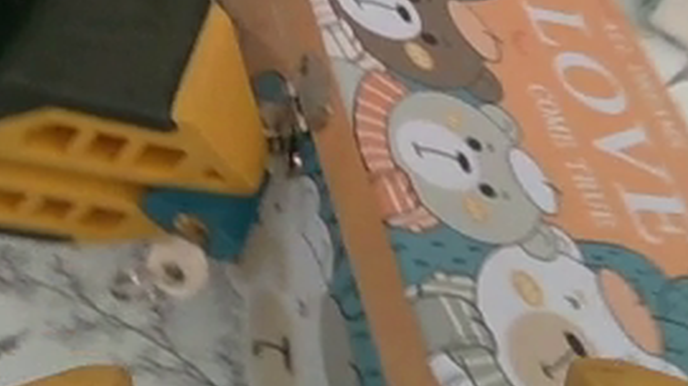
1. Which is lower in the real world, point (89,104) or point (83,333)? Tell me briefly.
Of point (89,104) and point (83,333), point (83,333) is lower.
